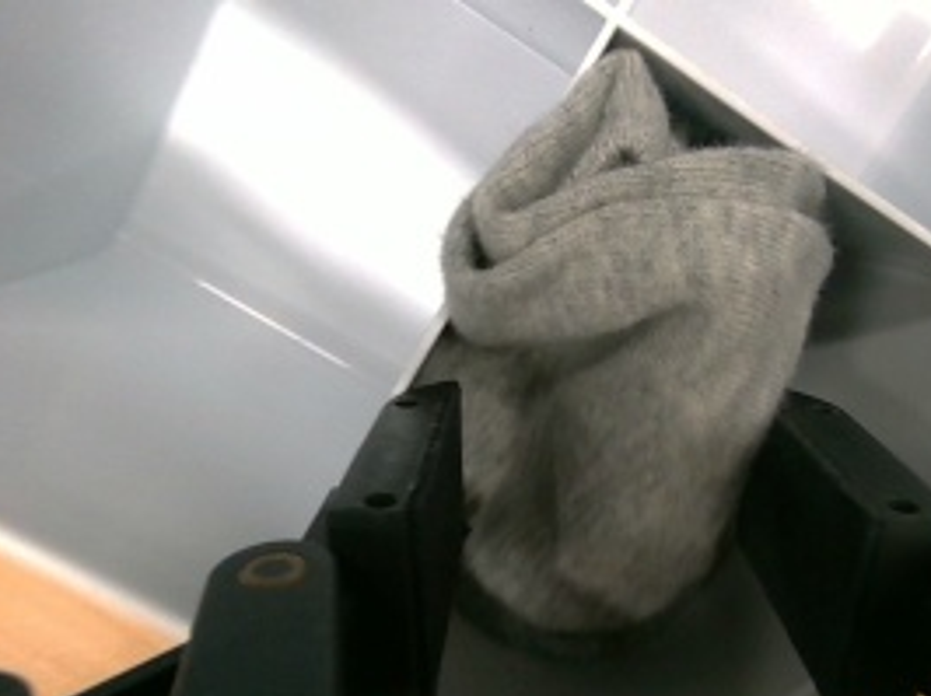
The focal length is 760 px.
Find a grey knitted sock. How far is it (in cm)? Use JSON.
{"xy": [638, 250], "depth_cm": 7.9}
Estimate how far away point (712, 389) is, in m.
0.083
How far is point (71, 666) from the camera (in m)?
0.175
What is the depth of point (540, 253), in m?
0.082
